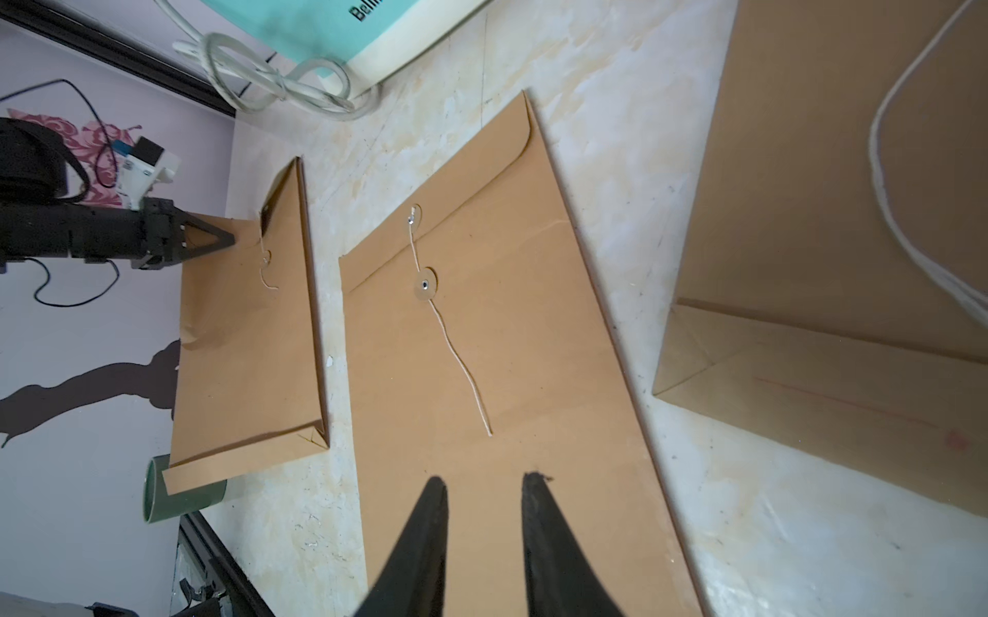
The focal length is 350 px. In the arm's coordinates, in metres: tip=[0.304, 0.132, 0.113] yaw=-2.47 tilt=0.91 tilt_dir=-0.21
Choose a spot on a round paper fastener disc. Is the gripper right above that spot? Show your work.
Round paper fastener disc: pixel (427, 284)
Spot straight below the gripper: (608, 442)
Gap right in the picture ≈ -0.129 m
Gap up in the picture ≈ 0.090 m
Picture right, in the arm's axes = (cos(yaw), sin(yaw)) = (cos(-2.47), sin(-2.47)) = (-0.783, -0.622)
Picture up, in the arm's axes = (-sin(yaw), cos(yaw)) = (0.622, -0.783)
Move = gap right · picture right + gap up · picture up = -0.129 · (-0.783, -0.622) + 0.090 · (0.622, -0.783) = (0.157, 0.010) m
Target = tip + move = (0.304, 0.132) + (0.157, 0.010) = (0.461, 0.142) m
Length of the move = √(0.157² + 0.010²) = 0.157 m
Lined up (within 0.02 m)? 0.157 ≥ 0.02, so no
